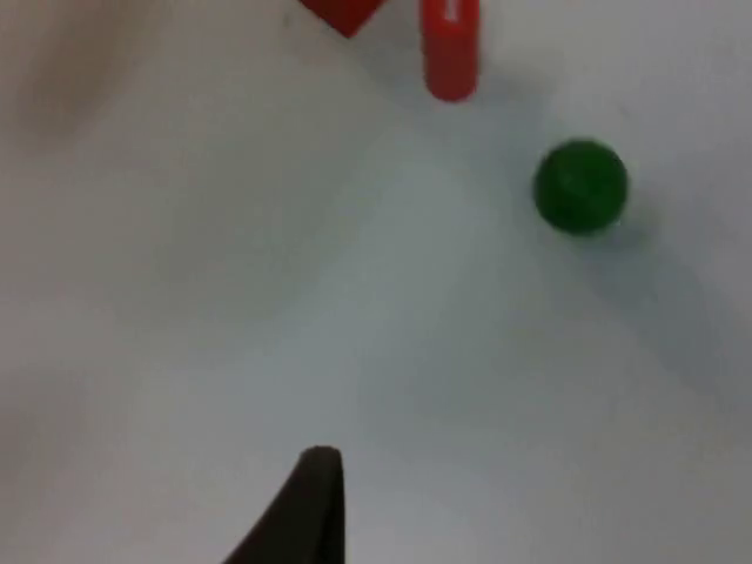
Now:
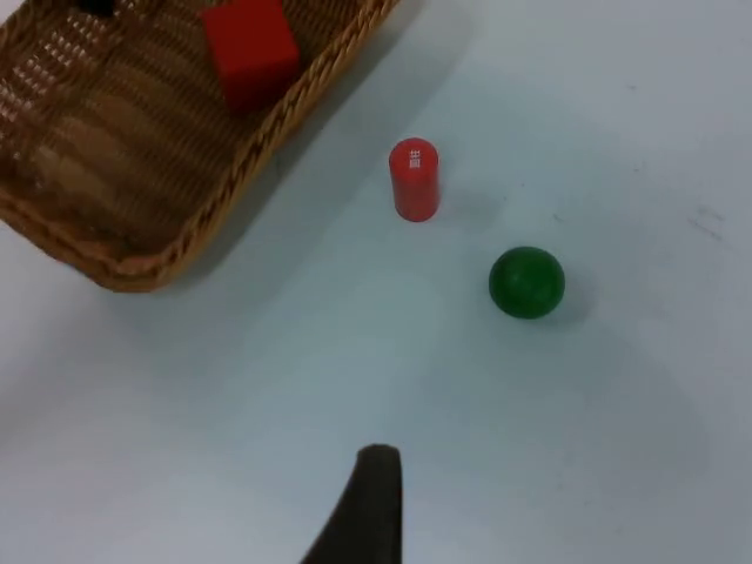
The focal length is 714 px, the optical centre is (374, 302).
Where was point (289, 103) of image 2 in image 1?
out of view
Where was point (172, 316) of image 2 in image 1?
[142, 197]
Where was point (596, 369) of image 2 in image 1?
[655, 301]
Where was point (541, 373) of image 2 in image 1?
[585, 301]
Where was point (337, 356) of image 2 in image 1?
[337, 262]
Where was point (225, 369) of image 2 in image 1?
[200, 266]
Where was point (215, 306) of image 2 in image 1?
[194, 189]
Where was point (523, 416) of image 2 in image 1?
[558, 352]
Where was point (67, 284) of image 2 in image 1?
[21, 150]
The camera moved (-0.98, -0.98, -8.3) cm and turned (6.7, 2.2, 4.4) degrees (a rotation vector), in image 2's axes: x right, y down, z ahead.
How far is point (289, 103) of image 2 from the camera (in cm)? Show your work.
Match in image 1: out of view, so can't triangulate
Depth by eye: about 45.0 cm
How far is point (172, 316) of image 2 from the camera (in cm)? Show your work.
Match in image 1: (142, 197)
Lens distortion: small
Without the rotation = (142, 197) rotated by (-6.7, -2.2, -4.4) degrees = (109, 299)
Shift in x = 109 - 172 = -63 px
Pixels from centre = 109 - 374 = -265 px
Depth = (focal length * move right - pixels from centre * move ahead) / shift = (714 * (-0.98) - (-265) * (-8.3)) / (-63) = (-699.72 - 2199.5) / (-63) = -2899.22 / (-63) = 46.0 cm
